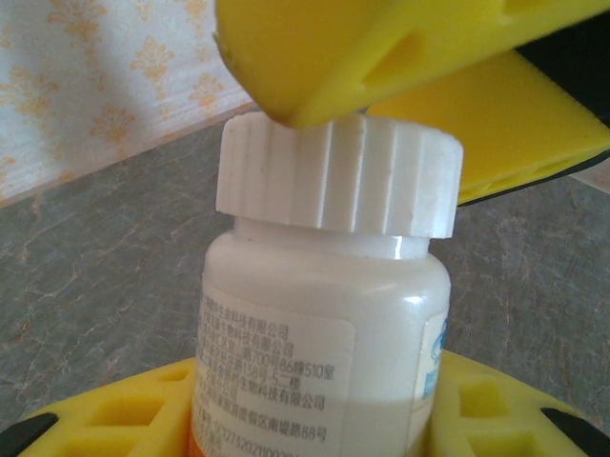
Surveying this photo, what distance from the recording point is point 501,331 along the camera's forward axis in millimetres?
336

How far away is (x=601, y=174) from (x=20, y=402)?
75.9 cm

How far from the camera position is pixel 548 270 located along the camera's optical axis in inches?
15.53

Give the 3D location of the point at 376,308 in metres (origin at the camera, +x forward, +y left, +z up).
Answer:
(0.056, -0.011, -0.012)

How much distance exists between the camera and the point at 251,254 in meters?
0.061

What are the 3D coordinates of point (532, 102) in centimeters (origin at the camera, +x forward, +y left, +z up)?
(8.9, -5.6, 3.1)

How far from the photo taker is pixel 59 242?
0.369m

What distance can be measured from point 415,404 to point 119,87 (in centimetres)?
49.1

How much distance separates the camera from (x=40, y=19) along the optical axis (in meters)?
0.356

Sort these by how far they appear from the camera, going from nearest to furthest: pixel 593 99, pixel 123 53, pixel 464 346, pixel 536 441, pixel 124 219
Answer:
pixel 536 441 → pixel 593 99 → pixel 464 346 → pixel 124 219 → pixel 123 53

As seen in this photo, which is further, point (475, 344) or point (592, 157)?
point (475, 344)

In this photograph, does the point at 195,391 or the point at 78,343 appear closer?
the point at 195,391

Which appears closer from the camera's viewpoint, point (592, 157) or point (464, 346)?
point (592, 157)

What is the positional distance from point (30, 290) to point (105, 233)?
0.273ft

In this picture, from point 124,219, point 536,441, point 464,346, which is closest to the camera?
point 536,441

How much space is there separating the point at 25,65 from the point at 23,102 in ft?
0.120

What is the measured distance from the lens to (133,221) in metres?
0.398

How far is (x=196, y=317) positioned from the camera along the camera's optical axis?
1.058 ft

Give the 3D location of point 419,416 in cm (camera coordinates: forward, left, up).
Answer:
(6.3, -2.0, -3.1)

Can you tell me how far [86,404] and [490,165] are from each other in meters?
0.099

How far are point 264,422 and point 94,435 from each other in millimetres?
27

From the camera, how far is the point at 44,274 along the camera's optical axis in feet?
1.116

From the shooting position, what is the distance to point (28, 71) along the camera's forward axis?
0.369m
